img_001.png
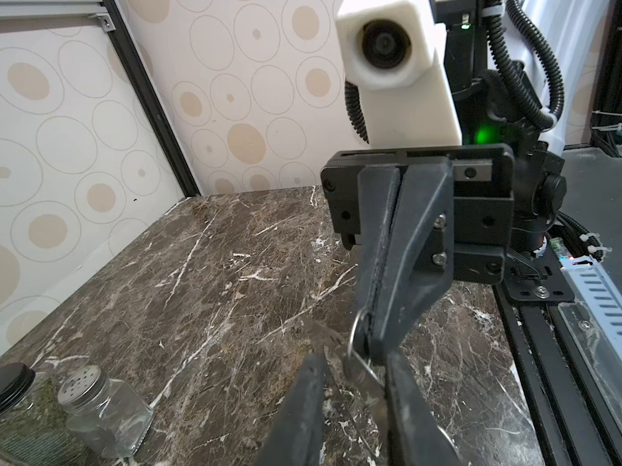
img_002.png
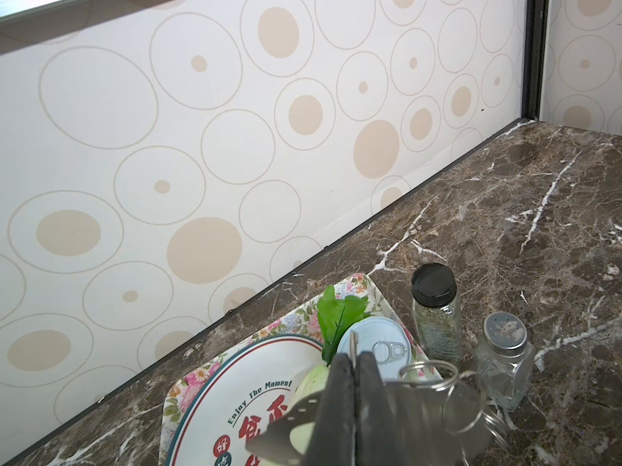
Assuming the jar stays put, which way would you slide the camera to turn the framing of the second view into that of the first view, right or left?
right
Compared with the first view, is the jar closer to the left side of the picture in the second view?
no
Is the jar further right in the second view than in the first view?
yes
